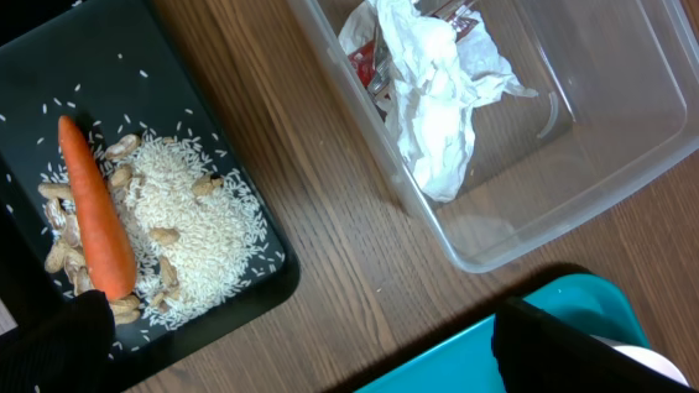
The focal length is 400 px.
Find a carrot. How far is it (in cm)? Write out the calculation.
Position in the image: (109, 255)
Endpoints: (72, 120), (120, 296)
Size in pixels = √((120 − 72)² + (296 − 120)²) = 182 px
Actual size ≈ 13.2 cm
Depth = focal length × actual size ÷ size in pixels = 400 × 13.2 ÷ 182 = 29.0 cm
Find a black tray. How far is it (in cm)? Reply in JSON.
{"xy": [4, 58], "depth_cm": 29.1}
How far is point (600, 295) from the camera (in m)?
0.329
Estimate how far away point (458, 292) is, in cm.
33.0
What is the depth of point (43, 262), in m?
0.301
